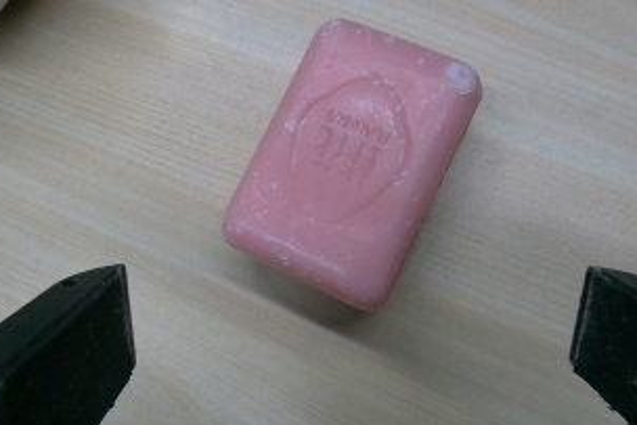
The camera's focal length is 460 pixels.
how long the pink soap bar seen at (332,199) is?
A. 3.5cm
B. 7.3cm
B
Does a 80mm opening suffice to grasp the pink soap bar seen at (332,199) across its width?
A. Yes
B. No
A
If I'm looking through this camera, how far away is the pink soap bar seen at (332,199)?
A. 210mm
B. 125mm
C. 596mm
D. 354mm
B
